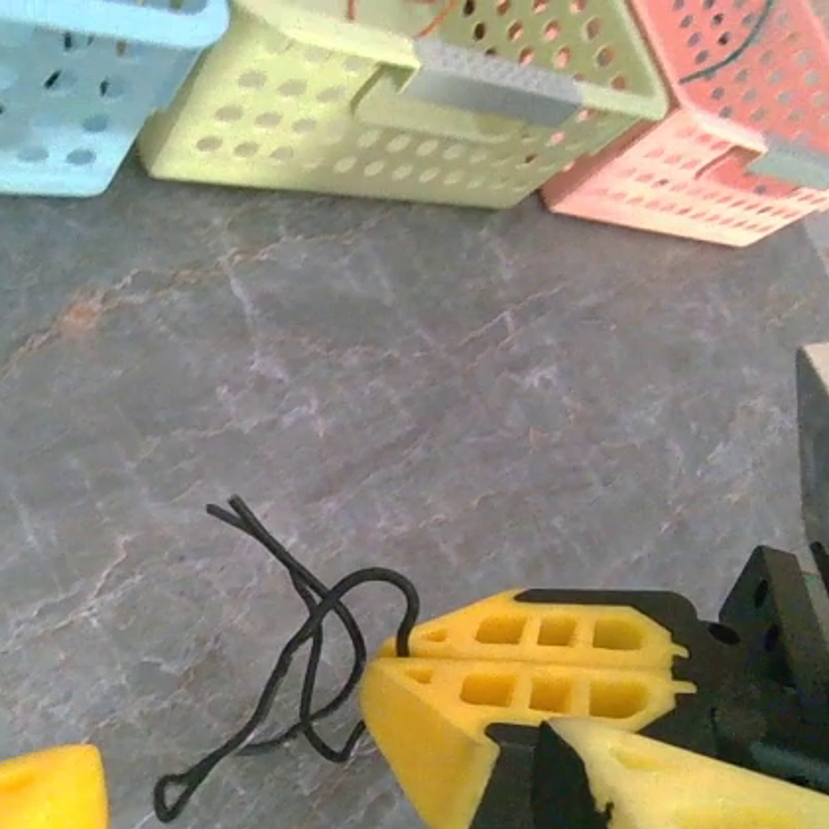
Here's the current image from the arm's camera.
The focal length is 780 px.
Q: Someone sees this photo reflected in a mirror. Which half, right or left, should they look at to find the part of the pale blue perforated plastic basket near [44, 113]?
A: Right.
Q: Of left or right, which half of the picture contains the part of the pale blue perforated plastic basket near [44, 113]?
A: Left.
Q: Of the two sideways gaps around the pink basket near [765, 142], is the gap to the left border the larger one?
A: Yes.
